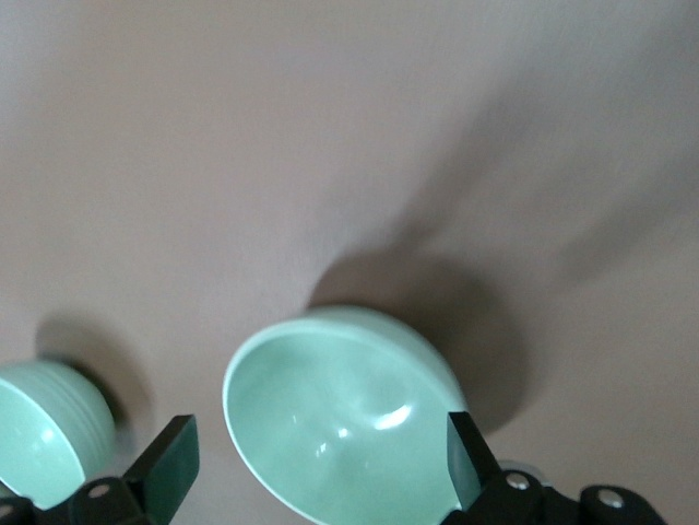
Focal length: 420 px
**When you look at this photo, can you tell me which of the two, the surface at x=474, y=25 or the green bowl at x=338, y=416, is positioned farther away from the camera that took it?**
I'd go with the green bowl at x=338, y=416.

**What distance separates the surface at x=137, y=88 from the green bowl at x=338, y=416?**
Somewhere around 22.9 cm.

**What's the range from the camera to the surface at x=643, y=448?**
I'd estimate 21.9 cm.

